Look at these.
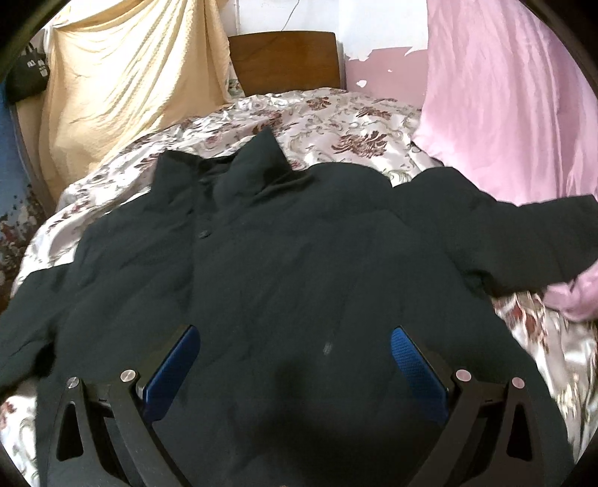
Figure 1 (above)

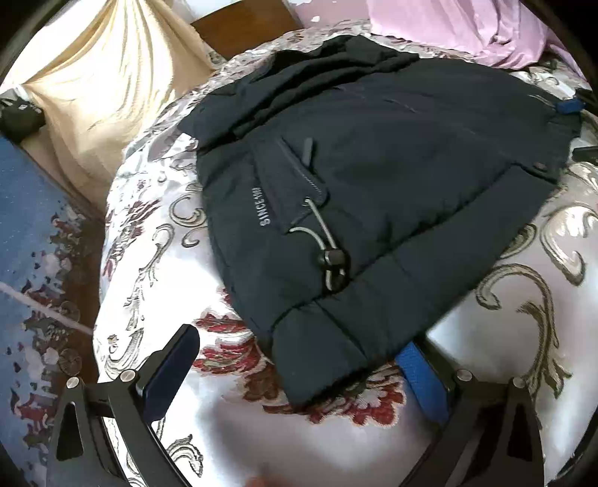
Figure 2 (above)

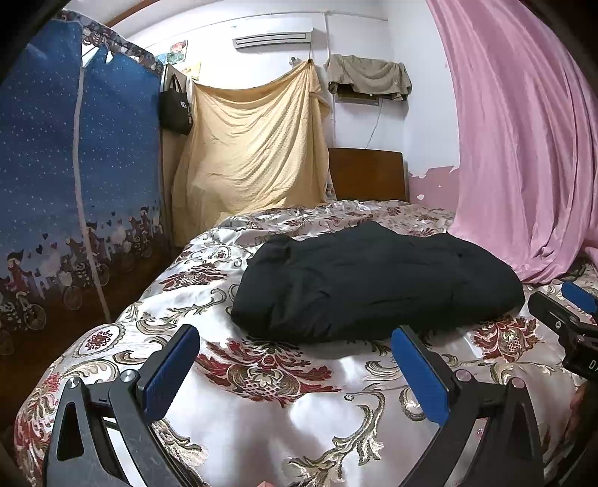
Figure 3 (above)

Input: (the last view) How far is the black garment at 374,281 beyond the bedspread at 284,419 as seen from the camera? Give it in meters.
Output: 0.160 m
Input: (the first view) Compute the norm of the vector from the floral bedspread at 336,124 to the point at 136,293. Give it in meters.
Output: 0.726 m
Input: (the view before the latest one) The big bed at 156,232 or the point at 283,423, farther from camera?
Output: The big bed at 156,232
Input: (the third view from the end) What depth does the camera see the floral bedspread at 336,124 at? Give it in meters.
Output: 0.654 m
